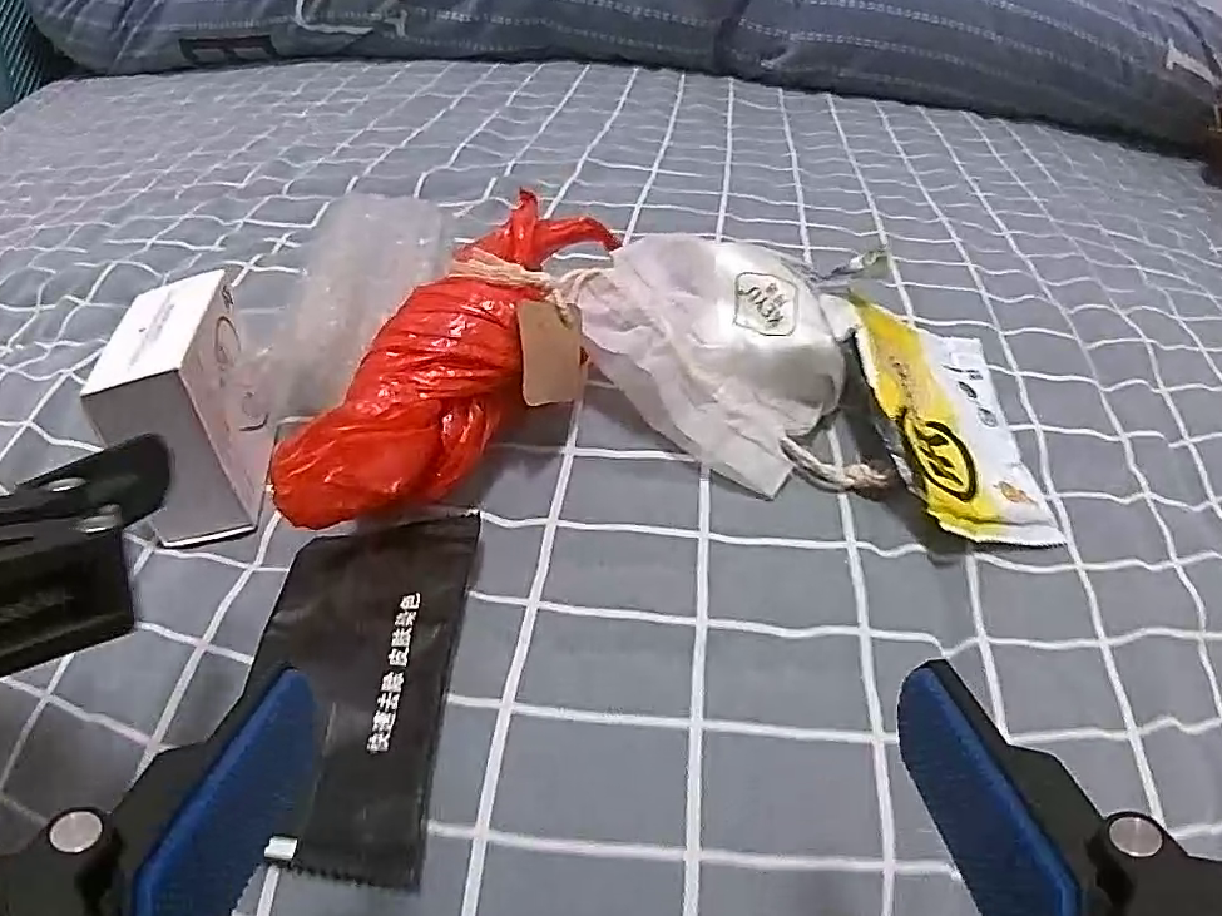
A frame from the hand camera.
If the gripper drifted off the yellow packet located at (925, 387) and ended up over the white pouch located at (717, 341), which way did it drift, right or left?
Left

If paper is unrolled rightward across the image from beyond both, which of the white pouch or the yellow packet located at (925, 387) vanishes under it second?
The yellow packet

